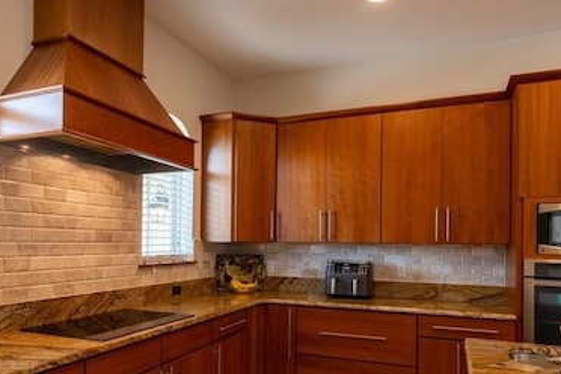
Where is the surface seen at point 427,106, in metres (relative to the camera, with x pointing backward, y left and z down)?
(-3.59, -1.11, -0.59)

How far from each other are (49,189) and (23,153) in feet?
0.73

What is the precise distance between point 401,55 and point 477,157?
1141mm

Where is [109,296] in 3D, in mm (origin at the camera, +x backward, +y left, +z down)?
(-2664, 1058, 677)

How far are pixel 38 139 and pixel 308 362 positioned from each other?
2446 mm

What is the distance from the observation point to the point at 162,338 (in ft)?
7.37

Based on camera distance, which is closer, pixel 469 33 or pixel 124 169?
pixel 124 169

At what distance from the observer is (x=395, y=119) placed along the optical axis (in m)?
3.67

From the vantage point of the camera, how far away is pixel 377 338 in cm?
321

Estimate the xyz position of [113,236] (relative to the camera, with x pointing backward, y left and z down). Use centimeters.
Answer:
(-277, 106, 31)

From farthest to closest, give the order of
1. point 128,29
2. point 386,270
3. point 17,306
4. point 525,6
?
point 386,270 → point 525,6 → point 128,29 → point 17,306

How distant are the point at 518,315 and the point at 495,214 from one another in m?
0.74

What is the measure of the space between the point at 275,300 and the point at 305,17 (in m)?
2.08

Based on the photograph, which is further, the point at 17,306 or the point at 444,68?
the point at 444,68

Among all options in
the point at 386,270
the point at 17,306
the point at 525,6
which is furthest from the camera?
the point at 386,270

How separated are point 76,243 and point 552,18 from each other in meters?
3.50

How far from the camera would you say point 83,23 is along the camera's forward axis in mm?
2296

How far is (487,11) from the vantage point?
3270mm

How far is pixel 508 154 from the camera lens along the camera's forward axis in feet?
10.9

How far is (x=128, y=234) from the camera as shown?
2.92 metres

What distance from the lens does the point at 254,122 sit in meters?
3.92

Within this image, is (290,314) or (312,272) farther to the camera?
(312,272)

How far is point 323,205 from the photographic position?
12.5 ft
